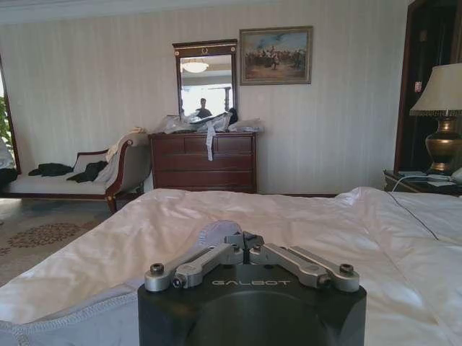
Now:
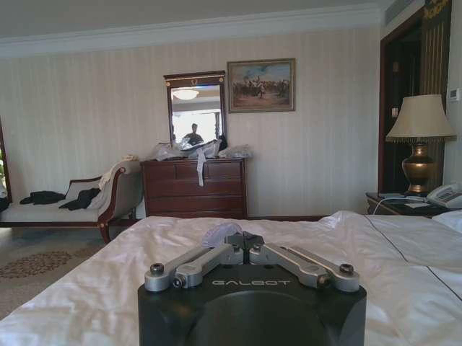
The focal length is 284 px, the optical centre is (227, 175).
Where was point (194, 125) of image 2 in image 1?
[203, 99]
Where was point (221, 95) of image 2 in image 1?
[233, 66]
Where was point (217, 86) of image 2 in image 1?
[229, 57]
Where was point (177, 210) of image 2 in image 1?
[185, 185]
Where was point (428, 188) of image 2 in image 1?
[452, 166]
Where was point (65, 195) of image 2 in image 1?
[73, 168]
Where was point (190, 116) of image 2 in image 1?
[200, 91]
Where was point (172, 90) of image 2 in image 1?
[182, 60]
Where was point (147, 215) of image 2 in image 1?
[155, 187]
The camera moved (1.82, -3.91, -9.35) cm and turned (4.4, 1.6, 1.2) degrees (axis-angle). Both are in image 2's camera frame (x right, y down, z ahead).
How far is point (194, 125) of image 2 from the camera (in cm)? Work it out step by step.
Same point in image 1: (203, 99)
Lens distortion: small
Without the rotation = (203, 99) rotated by (-4.4, -1.6, -1.2) degrees = (194, 122)
Shift in y = 122 − 125 = -3 px, too small to triangulate
Estimated depth ≈ 352.4 cm
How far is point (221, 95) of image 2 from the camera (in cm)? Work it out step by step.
Same point in image 1: (233, 66)
Lens distortion: small
Without the rotation = (233, 66) rotated by (-4.4, -1.6, -1.2) degrees = (223, 90)
Shift in y = 90 − 95 = -5 px, too small to triangulate
Estimated depth ≈ 344.4 cm
